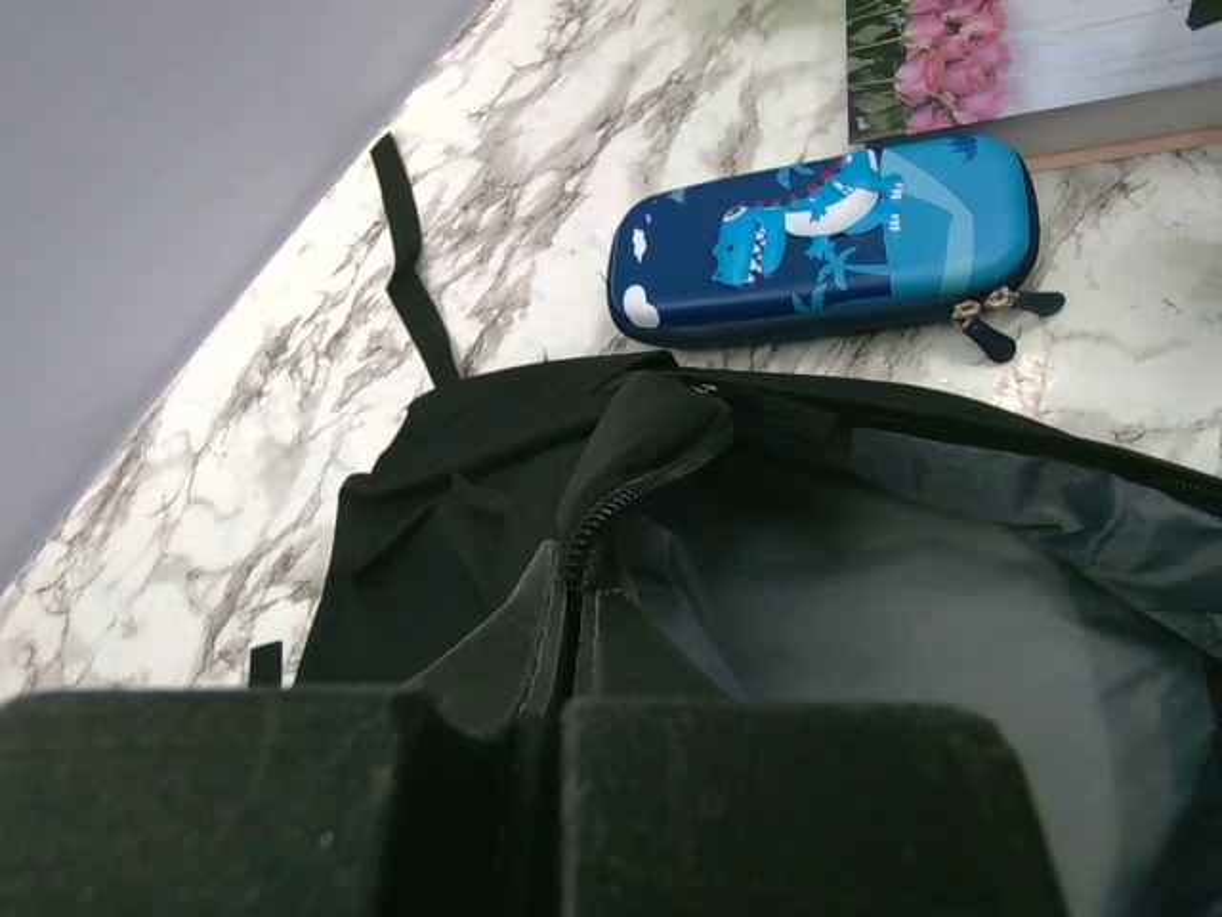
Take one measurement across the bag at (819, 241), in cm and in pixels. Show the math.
Physical size ~ 21.8 cm
Edge pixels: (617, 232), (1037, 251)
Size in the image = sqrt((1037 - 617)**2 + (251 - 232)**2) = 420 px
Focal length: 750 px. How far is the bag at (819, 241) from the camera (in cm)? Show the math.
Distance = focal length * physical size / size in the image = 750 * 21.8 / 420 = 38.9 cm
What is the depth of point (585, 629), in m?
0.100
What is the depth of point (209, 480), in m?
0.543
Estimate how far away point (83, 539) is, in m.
0.570
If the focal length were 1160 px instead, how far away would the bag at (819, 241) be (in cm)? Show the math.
Distance = focal length * physical size / size in the image = 1160 * 21.8 / 420 = 60.2 cm
